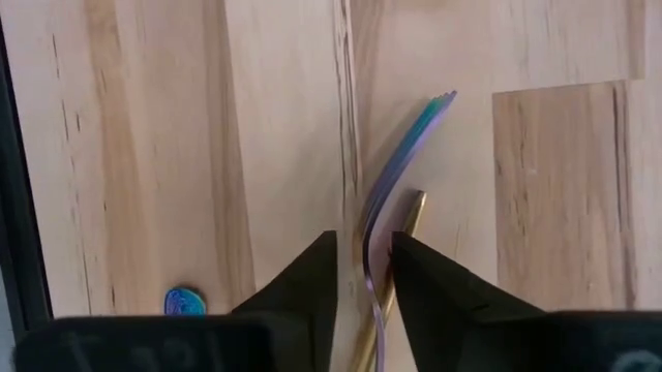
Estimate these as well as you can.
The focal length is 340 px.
Imagine wiping the image blank with a sideways stroke beginning at the right border. Does the tines at (441,100) vanish ahead of the centre point? Return JSON.
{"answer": "yes"}

If a waterline drawn on the image rose steadily from its bottom edge, which of the iridescent teal-purple fork at (398,155) or the gold utensil at (416,212) would it reach last? Return JSON.
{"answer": "the iridescent teal-purple fork"}

